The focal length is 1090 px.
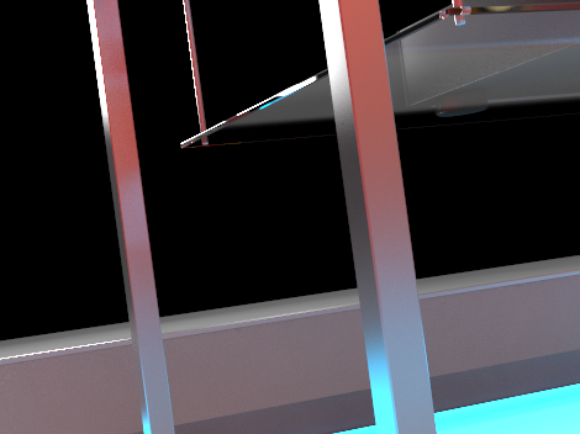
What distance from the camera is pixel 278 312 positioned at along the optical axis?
207 centimetres

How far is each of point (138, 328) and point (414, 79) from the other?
0.39 meters

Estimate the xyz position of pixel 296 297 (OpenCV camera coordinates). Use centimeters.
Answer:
(2, 20, 273)

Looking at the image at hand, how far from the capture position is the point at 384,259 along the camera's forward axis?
23.5 inches

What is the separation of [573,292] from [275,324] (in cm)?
63

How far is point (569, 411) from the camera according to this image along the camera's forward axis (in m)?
2.02

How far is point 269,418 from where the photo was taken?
2.08 m

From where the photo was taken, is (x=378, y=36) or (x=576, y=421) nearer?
(x=378, y=36)

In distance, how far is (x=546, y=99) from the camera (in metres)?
1.13

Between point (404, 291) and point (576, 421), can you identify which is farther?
point (576, 421)

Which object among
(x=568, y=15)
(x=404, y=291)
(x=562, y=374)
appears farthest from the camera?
(x=562, y=374)

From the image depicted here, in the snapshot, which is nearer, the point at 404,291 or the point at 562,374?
the point at 404,291

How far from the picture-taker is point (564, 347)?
2109 millimetres

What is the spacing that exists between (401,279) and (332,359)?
1337mm

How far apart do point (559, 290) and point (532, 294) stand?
0.06m

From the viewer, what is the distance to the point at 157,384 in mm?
1079

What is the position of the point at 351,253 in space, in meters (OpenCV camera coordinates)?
(0.16, 0.10, 2.84)

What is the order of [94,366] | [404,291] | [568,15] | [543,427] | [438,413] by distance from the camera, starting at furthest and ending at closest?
[438,413] > [543,427] > [94,366] > [568,15] > [404,291]

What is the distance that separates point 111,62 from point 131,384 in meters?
0.81

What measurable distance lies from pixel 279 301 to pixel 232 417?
0.62m

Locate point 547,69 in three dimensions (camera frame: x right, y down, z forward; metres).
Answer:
(0.21, -0.12, 0.92)

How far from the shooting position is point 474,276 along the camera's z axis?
2.55 meters

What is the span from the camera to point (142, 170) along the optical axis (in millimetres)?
2644
